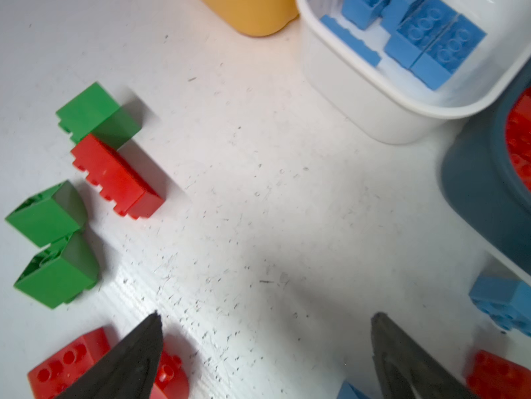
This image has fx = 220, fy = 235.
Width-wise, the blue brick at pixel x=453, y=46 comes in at 3.1 cm.
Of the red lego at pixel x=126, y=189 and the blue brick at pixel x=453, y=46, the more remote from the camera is the blue brick.
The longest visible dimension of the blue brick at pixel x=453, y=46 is 6.9 cm.
